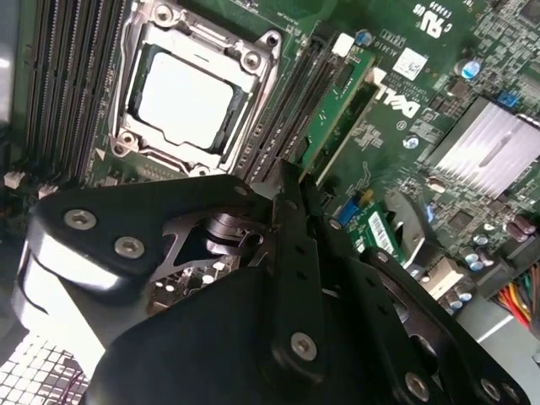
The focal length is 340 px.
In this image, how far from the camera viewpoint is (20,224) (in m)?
0.235

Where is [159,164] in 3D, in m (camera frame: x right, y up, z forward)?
(-0.066, 0.022, 0.203)

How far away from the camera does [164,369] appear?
57 millimetres

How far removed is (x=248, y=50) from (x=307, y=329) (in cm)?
13.9

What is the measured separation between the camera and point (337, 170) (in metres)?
0.200

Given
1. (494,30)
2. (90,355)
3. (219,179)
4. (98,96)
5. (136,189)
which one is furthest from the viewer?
(98,96)

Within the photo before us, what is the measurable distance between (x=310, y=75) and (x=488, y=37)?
0.285ft

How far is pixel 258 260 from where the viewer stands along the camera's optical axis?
0.347 feet

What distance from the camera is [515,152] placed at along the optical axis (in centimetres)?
17.4

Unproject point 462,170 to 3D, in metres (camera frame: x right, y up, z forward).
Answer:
(0.105, 0.016, 0.179)

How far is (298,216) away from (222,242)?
0.028 m

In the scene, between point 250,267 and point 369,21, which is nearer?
point 250,267

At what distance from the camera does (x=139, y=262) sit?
72mm

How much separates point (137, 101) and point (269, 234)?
0.118m

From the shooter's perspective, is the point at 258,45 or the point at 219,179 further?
the point at 258,45

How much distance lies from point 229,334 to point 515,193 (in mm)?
208

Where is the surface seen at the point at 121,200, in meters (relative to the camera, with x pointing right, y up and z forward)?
(-0.038, 0.000, 0.086)

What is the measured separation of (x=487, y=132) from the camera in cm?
17.2

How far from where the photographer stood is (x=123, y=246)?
7.3cm

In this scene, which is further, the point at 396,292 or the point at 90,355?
the point at 396,292

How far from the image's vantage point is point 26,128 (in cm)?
19.5

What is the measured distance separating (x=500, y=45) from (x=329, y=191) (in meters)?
0.111

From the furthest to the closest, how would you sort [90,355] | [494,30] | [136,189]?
1. [494,30]
2. [136,189]
3. [90,355]
